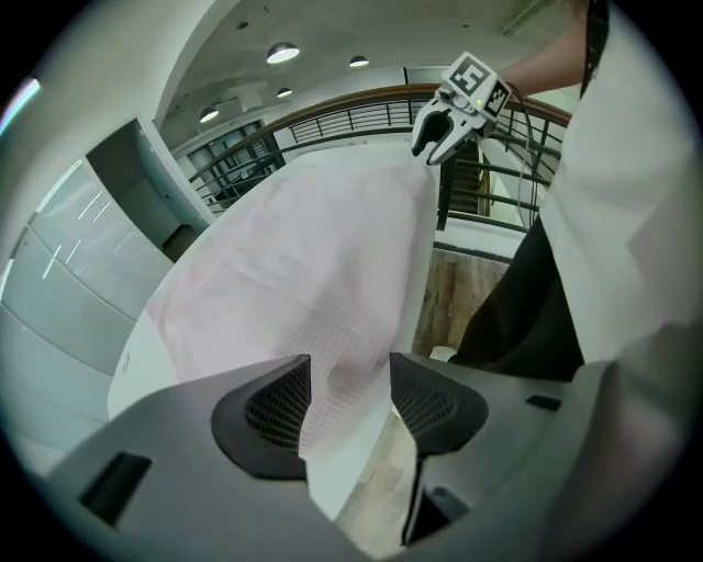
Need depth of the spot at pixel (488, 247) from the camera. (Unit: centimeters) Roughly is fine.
98 centimeters

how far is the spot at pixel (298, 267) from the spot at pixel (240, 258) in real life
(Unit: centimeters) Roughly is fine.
12 centimeters

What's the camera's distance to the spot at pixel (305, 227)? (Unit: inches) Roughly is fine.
10 inches

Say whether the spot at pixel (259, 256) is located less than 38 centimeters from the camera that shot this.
yes

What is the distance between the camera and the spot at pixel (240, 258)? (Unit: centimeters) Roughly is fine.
24 centimeters

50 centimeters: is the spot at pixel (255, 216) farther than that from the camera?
no

